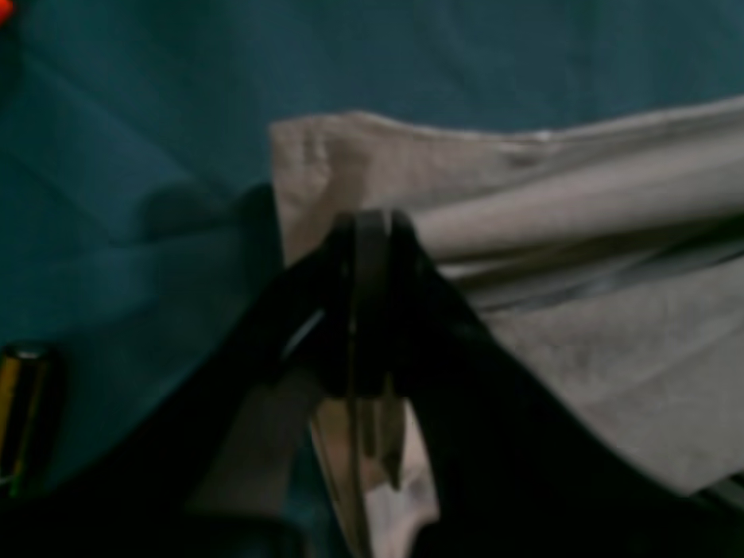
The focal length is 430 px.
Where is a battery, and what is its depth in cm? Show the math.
Location: (14, 420)
Edges: (4, 497), (41, 344)
Size in the image = sqrt((41 - 4)^2 + (497 - 344)^2) = 157 px
True size ≈ 5.3 cm
Depth = focal length * true size / size in the image = 430 * 5.3 / 157 = 14.5 cm
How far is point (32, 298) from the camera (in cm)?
14.2
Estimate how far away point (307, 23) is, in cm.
14.3
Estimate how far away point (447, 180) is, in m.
0.152
